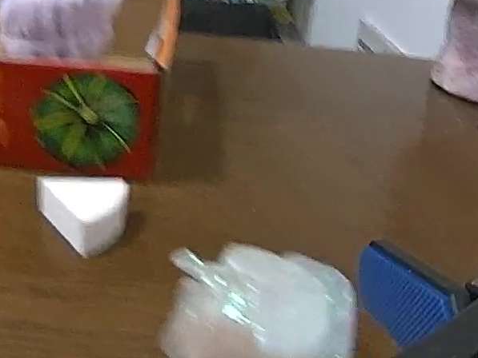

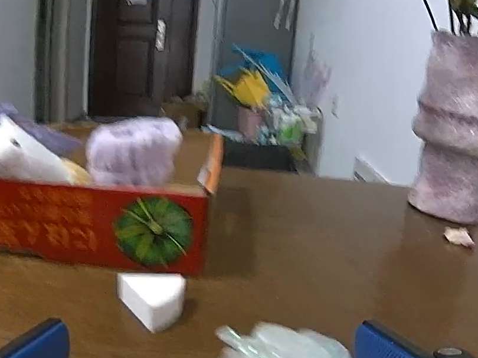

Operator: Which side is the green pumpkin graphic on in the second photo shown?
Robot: left
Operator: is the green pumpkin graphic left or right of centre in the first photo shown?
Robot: left
